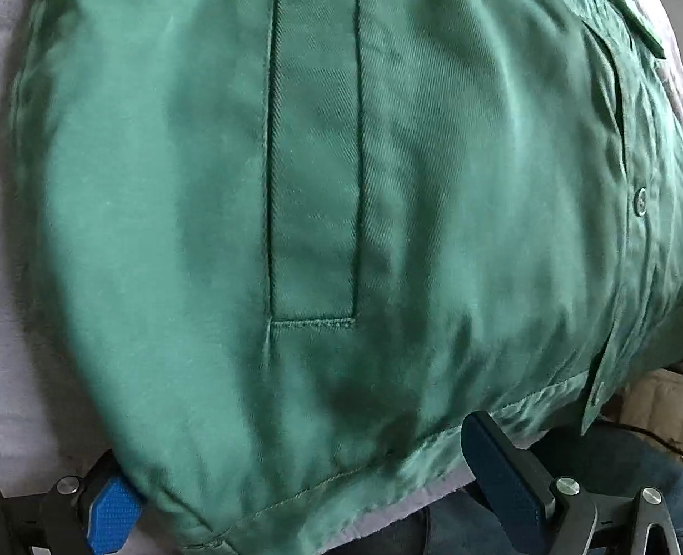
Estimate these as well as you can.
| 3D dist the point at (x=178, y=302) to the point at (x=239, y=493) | 6 cm |
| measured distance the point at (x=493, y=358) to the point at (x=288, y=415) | 8 cm |
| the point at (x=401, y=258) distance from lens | 9 cm |
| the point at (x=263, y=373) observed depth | 8 cm |
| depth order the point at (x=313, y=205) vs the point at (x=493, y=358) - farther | The point at (x=493, y=358) |
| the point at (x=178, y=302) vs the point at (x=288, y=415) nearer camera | The point at (x=178, y=302) |
